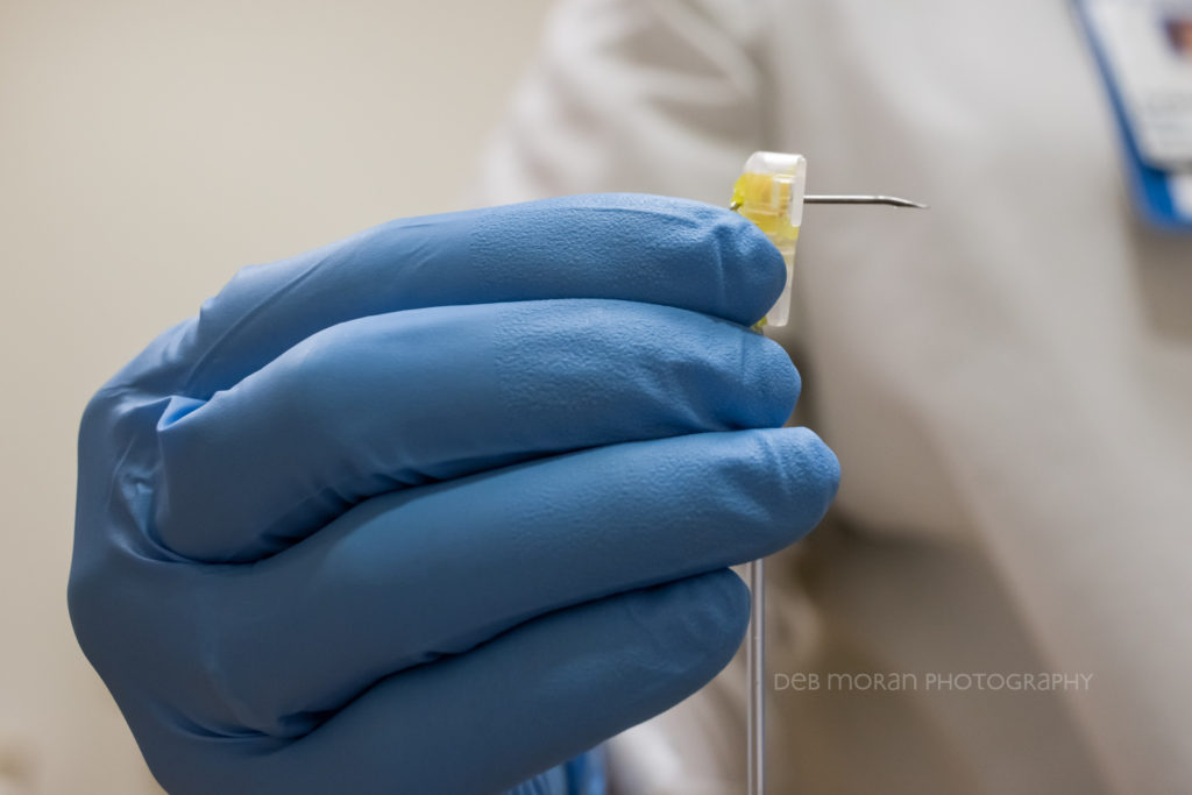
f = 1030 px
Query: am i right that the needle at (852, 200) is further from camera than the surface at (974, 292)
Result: no
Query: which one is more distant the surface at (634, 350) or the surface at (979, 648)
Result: the surface at (979, 648)
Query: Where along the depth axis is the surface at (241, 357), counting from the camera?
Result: roughly 14.8 cm
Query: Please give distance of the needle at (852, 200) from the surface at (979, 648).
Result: roughly 8.8 cm
